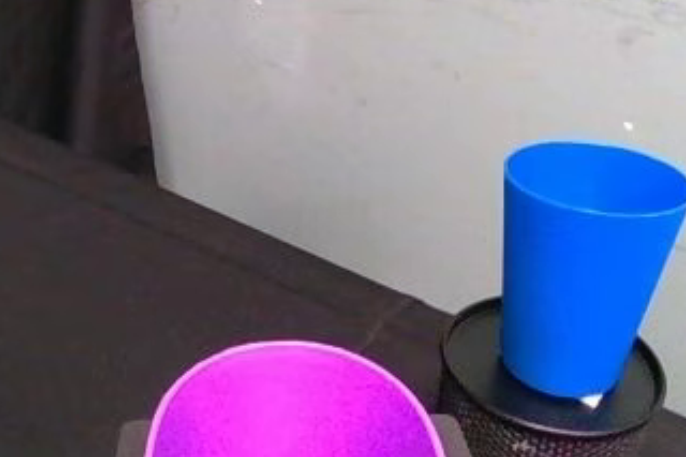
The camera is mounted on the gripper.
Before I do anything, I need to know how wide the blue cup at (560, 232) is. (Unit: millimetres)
52 mm

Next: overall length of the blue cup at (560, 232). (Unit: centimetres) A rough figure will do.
10 cm

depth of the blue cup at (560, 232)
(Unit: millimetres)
281 mm

